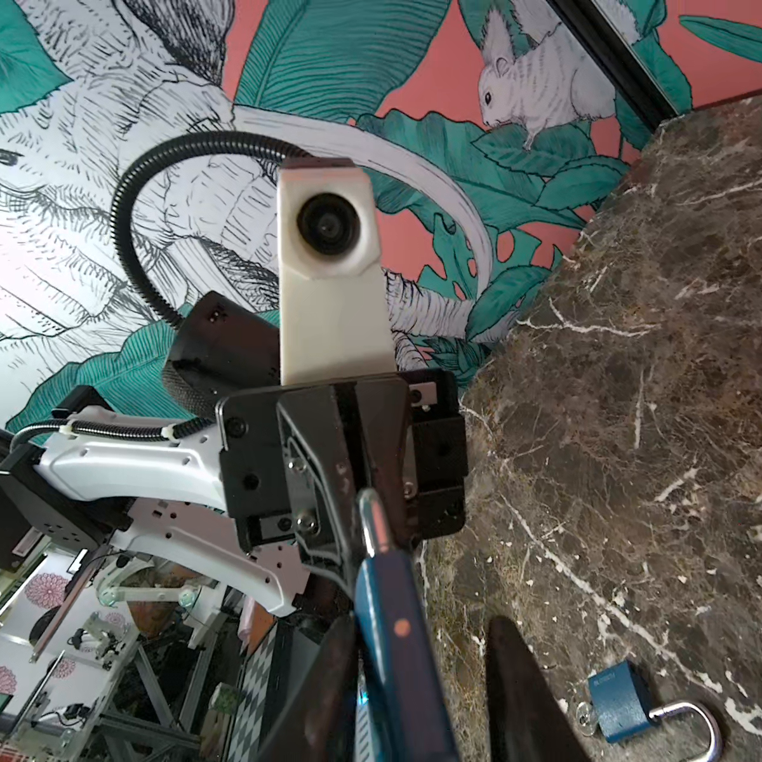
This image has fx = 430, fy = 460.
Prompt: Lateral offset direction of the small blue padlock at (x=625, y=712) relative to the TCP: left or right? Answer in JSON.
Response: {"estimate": "right"}

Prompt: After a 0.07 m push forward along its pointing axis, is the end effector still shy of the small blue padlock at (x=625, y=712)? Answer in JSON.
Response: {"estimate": true}

